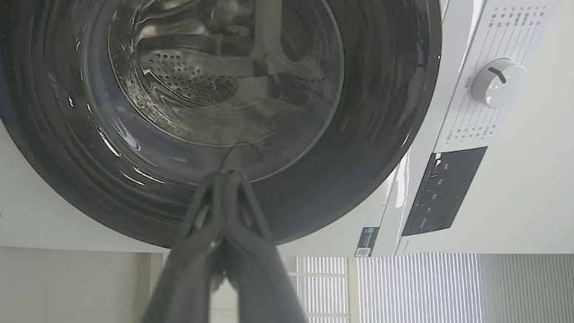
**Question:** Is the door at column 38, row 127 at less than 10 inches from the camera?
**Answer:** No.

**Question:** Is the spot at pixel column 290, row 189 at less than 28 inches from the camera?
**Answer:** Yes.

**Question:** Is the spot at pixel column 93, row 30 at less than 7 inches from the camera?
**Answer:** No.

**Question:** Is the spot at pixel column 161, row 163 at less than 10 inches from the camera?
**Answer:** No.

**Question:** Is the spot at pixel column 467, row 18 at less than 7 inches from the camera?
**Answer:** No.

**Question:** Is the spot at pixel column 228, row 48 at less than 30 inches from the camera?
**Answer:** Yes.

